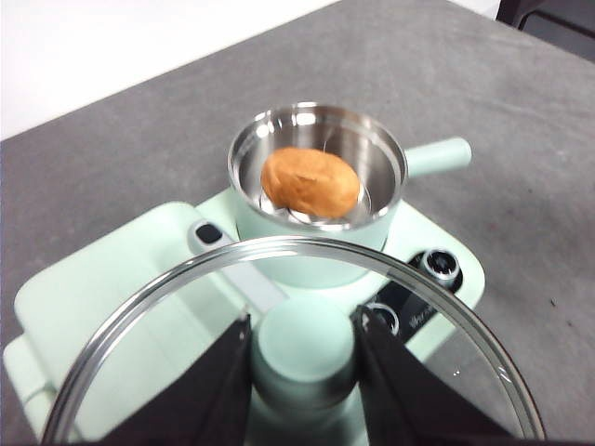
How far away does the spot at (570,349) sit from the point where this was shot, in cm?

Roughly 41.6 centimeters.

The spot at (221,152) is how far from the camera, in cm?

The spot at (221,152) sits about 57.2 centimeters away.

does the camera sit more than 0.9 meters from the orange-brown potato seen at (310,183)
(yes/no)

No

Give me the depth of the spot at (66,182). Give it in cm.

I'd say 52.6 centimeters.

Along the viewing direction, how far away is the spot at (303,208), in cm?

Maybe 36.9 centimeters.

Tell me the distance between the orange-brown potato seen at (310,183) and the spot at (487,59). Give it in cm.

approx 55.7 centimeters

